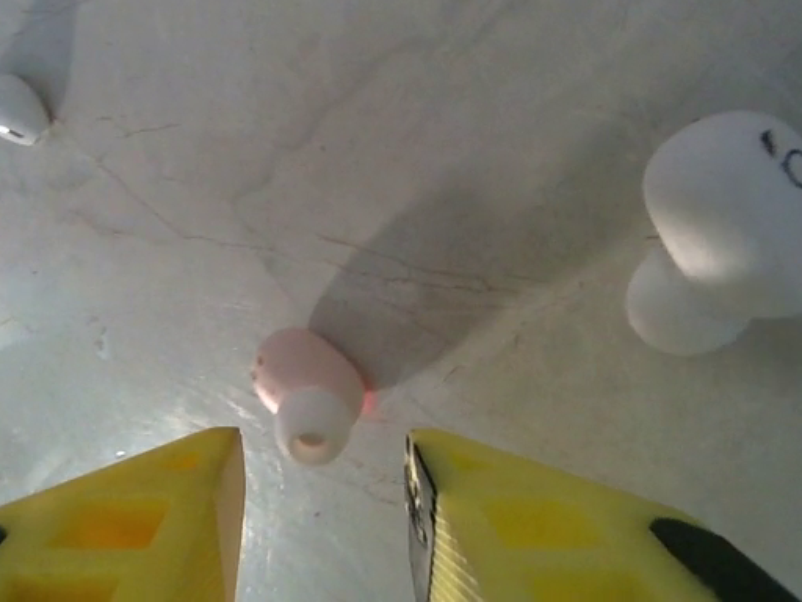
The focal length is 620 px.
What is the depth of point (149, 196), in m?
0.13
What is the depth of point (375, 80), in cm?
9.3
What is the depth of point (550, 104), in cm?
7.9
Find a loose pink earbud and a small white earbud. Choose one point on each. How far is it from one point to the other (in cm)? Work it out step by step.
Loose pink earbud: pixel (310, 398), depth ~ 9.8 cm
Small white earbud: pixel (10, 108), depth ~ 14.3 cm
Difference across the image ~ 8.9 cm
Depth difference = 14.3 - 9.8 = 4.5 cm
Distance = sqrt(difference across the image**2 + depth difference**2) = sqrt(8.9**2 + 4.5**2) = 10.0 cm
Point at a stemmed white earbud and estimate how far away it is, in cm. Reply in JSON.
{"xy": [736, 218], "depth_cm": 5.9}
